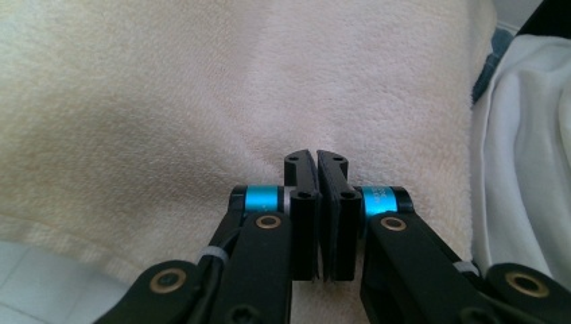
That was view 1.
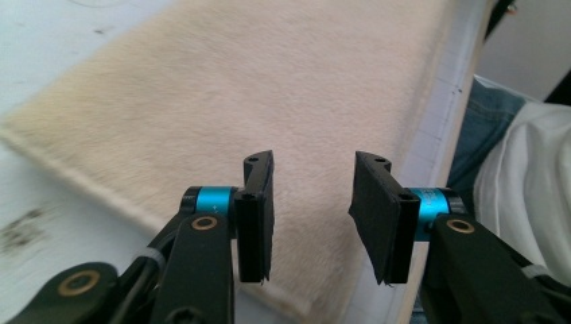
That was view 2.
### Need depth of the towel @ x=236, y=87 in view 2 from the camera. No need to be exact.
198 millimetres from the camera.

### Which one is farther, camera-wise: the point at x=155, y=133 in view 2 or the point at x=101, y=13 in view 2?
Looks like the point at x=101, y=13 in view 2.

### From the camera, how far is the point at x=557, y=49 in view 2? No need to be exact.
I'd say 1023 millimetres.

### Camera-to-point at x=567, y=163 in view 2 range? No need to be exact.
216 millimetres from the camera.

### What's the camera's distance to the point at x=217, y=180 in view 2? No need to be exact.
It's roughly 158 millimetres from the lens.

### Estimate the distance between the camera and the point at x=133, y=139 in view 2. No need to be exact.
164 millimetres or so.

